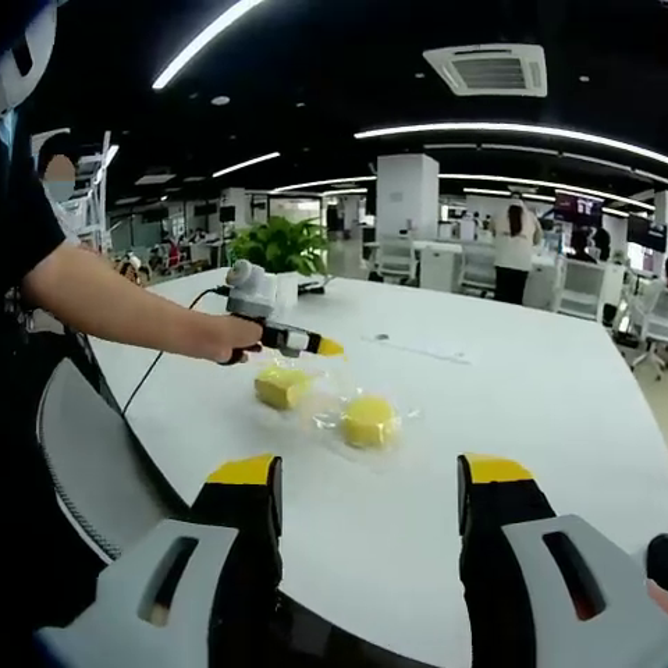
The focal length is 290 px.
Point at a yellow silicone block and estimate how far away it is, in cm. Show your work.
Position in the image: (370, 418)
Edge pixels: (343, 421), (397, 421)
Size in pixels = 397 - 343 = 54 px
Actual size ≈ 8.0 cm
Depth = focal length × actual size / size in pixels = 290 × 8.0 / 54 = 43.0 cm
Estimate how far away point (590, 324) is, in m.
0.888
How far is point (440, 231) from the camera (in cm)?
575.8
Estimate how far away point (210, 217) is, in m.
5.291
